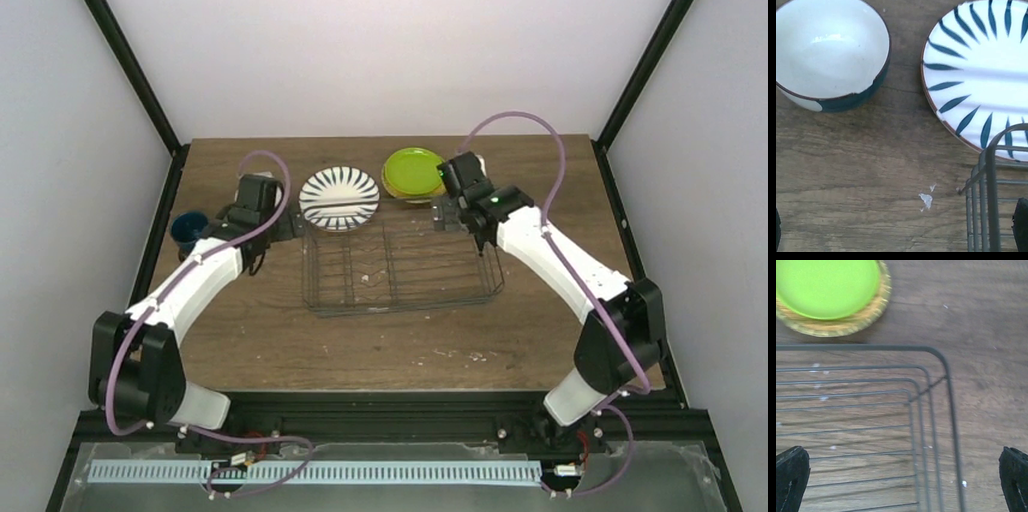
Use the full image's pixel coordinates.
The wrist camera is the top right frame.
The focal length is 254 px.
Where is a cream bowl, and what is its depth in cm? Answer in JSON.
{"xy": [824, 48], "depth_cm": 27.3}
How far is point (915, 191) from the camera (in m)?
0.245
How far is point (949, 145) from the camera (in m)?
0.262
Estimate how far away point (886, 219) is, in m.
0.235
